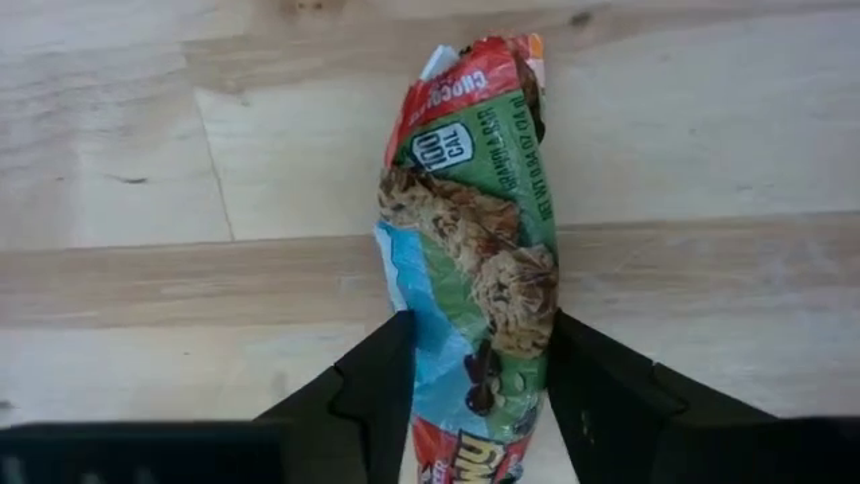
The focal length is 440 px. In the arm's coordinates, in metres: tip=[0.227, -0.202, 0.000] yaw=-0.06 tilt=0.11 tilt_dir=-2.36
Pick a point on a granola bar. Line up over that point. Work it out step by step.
Granola bar: pixel (470, 288)
Where the gripper would land: (473, 322)
Error right in the image ~ -0.001 m
Error up in the image ~ 0.018 m
Image right, in the arm's axes = (cos(yaw), sin(yaw)) = (cos(-0.06), sin(-0.06)) = (0.998, -0.060)
Image up, in the arm's axes = (-sin(yaw), cos(yaw)) = (0.060, 0.998)
Move = error right * image right + error up * image up = -0.001 * (0.998, -0.060) + 0.018 * (0.060, 0.998) = (0.000, 0.018) m
New position = tip + move = (0.227, -0.202) + (0.000, 0.018) = (0.227, -0.184) m
Length of the move = sqrt(0.000**2 + 0.018**2) = 0.018 m
Already lined up (within 0.02 m)? 0.018 < 0.02, so yes
